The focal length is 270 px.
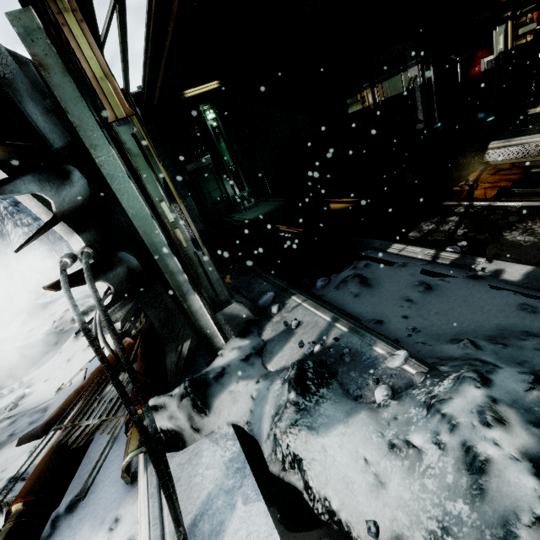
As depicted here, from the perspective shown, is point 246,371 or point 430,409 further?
point 246,371

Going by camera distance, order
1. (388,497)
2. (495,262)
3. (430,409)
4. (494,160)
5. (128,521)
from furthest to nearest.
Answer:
(494,160) > (495,262) > (128,521) > (430,409) > (388,497)

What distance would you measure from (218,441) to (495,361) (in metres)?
1.81

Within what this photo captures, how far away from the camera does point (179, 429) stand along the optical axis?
187cm

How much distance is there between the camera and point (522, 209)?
12.0 ft

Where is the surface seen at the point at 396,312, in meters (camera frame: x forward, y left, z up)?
(2.70, -1.27, -0.43)

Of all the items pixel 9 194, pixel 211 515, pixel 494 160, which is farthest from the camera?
pixel 494 160

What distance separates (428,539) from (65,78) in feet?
9.80

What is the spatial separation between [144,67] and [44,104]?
4.26 meters

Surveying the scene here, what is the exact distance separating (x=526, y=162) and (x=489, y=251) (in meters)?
3.03

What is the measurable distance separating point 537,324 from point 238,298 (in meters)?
2.47

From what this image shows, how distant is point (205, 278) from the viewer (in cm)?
245

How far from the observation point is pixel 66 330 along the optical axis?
232 inches

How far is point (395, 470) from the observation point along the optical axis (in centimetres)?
122

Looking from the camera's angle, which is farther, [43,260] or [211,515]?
[43,260]

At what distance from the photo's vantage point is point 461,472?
1.05m

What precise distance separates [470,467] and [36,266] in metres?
14.0

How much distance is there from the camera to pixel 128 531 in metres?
1.70

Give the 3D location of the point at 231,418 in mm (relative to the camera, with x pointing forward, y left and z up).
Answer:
(1889, 269, -1036)

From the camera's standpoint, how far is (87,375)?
369cm

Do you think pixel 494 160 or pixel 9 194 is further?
pixel 494 160

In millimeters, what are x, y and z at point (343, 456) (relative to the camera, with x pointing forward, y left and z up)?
(1359, -372, -937)

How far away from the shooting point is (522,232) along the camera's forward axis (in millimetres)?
3242
